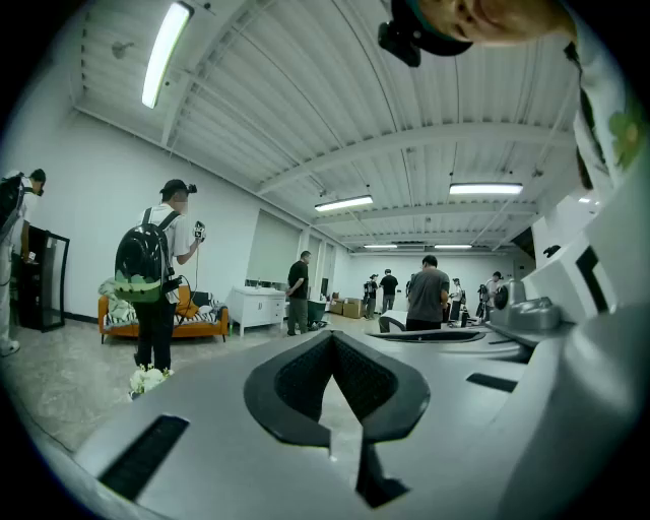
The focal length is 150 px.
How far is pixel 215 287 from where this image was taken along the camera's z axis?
2349 millimetres

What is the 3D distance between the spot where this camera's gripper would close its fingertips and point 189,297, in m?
2.587

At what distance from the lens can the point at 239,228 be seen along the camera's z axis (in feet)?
8.962

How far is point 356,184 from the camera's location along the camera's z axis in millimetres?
2599

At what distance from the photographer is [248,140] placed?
67.69 inches

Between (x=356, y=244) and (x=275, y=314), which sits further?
(x=356, y=244)

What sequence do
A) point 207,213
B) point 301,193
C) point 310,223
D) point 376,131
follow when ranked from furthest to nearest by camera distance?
point 310,223
point 301,193
point 207,213
point 376,131

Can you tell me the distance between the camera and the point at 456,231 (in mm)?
3662

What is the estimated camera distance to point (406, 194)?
2626mm

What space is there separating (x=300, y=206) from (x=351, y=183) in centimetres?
158.5

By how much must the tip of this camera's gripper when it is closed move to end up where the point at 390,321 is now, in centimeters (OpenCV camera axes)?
(100.3, 97.4, 217.3)

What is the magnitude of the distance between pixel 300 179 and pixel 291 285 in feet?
6.349

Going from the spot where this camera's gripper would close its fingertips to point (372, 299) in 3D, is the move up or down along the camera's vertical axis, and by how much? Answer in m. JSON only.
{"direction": "down", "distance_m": 1.333}

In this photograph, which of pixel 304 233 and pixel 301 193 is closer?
pixel 301 193

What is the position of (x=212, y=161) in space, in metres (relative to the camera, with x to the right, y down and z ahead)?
(-1.978, -1.656, 1.999)

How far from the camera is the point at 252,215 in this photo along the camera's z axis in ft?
9.714

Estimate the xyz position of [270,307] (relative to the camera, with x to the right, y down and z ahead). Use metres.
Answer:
(-1.123, 0.959, 2.813)

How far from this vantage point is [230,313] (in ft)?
8.284

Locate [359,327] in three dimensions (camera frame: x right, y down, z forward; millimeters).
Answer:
(822, 1850, 3833)

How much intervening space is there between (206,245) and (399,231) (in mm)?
4872

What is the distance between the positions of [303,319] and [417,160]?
10.039 ft

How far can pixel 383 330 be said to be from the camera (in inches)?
76.89

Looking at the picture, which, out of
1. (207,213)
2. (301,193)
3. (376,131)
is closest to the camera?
(376,131)

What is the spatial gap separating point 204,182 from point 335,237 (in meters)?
4.124

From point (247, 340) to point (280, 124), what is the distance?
319.4 centimetres

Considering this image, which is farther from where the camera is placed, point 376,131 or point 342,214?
point 342,214

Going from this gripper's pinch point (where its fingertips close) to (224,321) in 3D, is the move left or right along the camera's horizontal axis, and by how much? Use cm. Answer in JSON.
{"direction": "left", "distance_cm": 150.2}
